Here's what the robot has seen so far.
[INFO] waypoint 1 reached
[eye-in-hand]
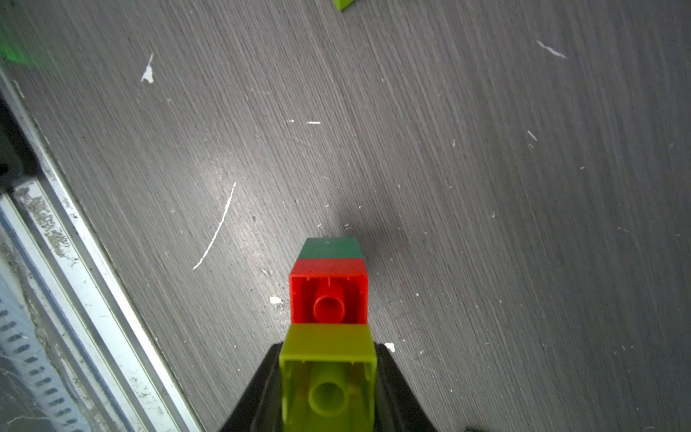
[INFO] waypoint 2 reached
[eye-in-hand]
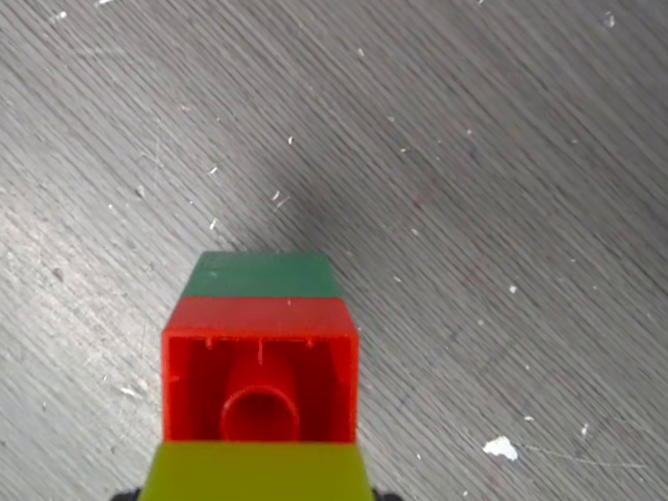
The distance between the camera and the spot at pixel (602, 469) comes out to 22.1 cm.
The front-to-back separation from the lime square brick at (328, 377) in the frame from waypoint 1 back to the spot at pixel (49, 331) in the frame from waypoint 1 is 13.2 cm.
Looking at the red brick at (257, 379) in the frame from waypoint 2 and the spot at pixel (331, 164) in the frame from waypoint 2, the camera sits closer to the red brick at (257, 379) in the frame from waypoint 2.
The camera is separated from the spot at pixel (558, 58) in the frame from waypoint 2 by 19.4 cm.
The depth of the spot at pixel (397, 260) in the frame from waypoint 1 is 19.7 cm.
